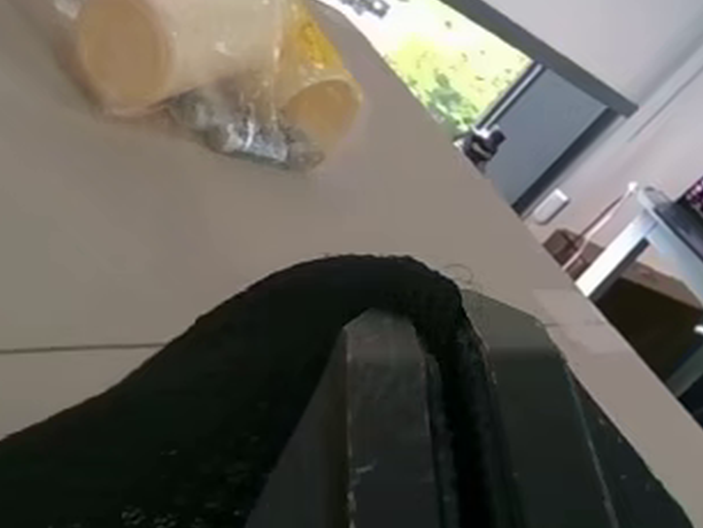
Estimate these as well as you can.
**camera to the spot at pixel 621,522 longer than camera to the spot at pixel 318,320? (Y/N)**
N

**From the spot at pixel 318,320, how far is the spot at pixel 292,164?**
385 mm

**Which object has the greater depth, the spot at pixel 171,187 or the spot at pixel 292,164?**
the spot at pixel 292,164

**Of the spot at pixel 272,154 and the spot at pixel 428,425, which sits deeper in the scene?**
the spot at pixel 272,154

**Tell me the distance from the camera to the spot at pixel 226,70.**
418 mm

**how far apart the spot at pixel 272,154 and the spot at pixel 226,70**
60 mm

